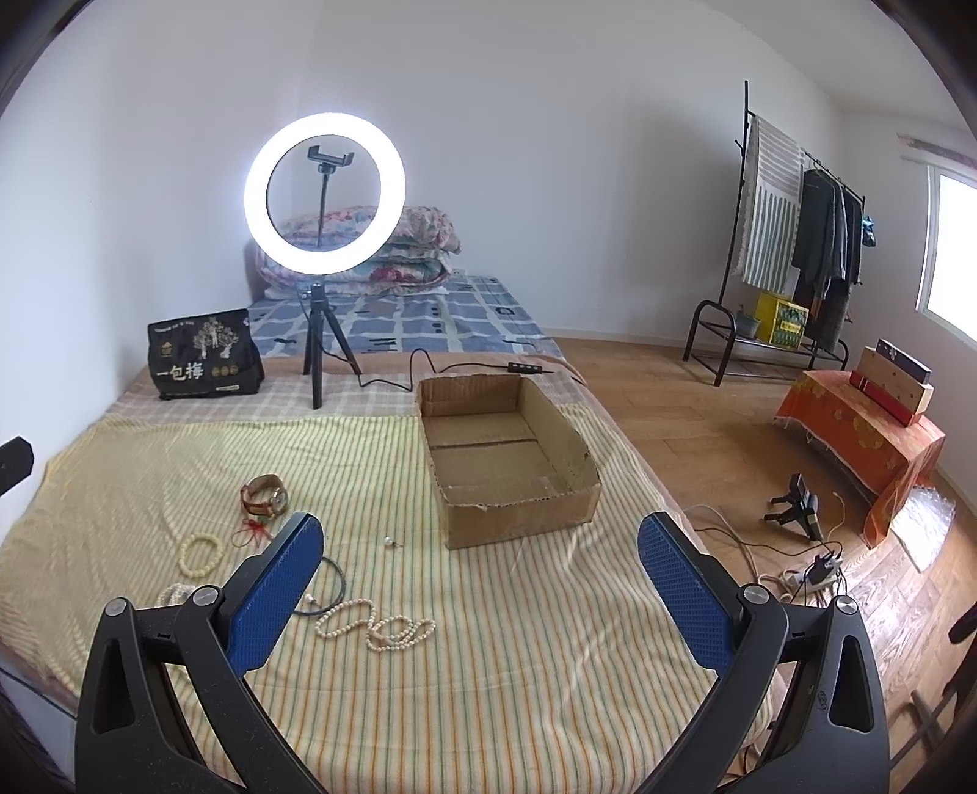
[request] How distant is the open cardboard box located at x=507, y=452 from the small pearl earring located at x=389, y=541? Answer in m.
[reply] 0.204 meters
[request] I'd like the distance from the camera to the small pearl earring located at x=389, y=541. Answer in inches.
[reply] 13.8 inches
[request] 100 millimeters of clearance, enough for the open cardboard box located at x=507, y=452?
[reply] no
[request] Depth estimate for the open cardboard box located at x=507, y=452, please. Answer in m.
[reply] 0.493 meters
